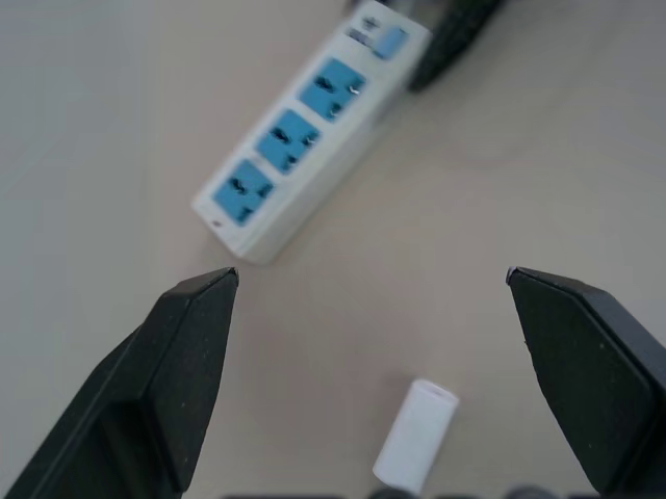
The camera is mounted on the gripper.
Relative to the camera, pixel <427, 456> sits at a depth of 0.193 metres.
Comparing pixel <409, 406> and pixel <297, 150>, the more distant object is pixel <297, 150>.
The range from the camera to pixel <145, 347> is 0.065 metres.
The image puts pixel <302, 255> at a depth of 0.278 metres.
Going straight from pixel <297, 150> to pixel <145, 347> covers 0.200 metres.
